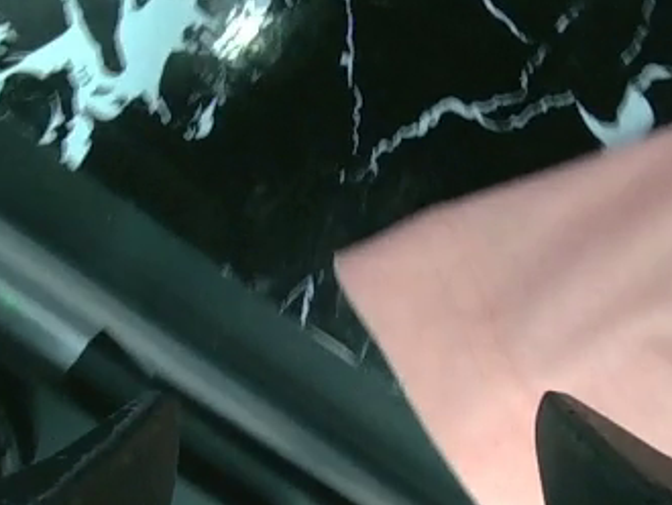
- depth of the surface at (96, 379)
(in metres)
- Depth: 0.204 m.
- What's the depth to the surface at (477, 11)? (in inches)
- It's 5.9 in away.
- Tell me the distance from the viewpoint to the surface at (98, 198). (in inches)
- Somewhere near 7.4 in.
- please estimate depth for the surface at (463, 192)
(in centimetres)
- I'd say 16.3 cm.
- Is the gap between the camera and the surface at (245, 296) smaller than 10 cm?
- no
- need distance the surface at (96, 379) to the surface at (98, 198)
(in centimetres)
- Just about 4.8 cm.
